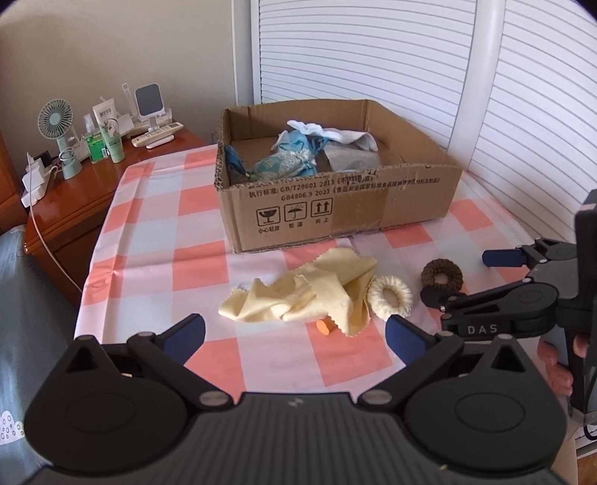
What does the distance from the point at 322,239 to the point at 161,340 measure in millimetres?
206

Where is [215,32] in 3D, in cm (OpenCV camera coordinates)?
(-27.0, -74.3, 70.1)

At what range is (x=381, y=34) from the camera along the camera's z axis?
0.45 metres

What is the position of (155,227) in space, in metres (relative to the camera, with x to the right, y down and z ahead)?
(-0.166, -0.029, 0.300)

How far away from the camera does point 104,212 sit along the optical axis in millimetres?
458

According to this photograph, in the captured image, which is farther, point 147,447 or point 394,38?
point 394,38

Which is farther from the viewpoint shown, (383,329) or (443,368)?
(383,329)

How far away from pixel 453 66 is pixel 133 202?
593 mm

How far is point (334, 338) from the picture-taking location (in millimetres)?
210

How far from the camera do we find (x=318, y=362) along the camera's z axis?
19.8cm

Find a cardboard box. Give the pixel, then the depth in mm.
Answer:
(336, 209), 255 mm

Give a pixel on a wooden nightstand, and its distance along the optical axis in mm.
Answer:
(86, 187), 479 mm

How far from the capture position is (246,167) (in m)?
0.35

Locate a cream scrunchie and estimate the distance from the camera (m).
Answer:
(390, 297), 0.229 m

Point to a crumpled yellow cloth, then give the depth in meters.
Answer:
(310, 295), 0.206 meters

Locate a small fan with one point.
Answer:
[60,134]

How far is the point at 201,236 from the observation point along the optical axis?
0.951 ft

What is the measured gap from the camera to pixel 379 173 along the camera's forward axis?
0.768 ft

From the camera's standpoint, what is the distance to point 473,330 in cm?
15.2

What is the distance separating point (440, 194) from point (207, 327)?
268 mm

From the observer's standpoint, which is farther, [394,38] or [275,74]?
[275,74]

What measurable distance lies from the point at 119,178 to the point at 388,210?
531 mm

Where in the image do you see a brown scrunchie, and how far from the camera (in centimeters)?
(442, 275), 24.0 centimeters
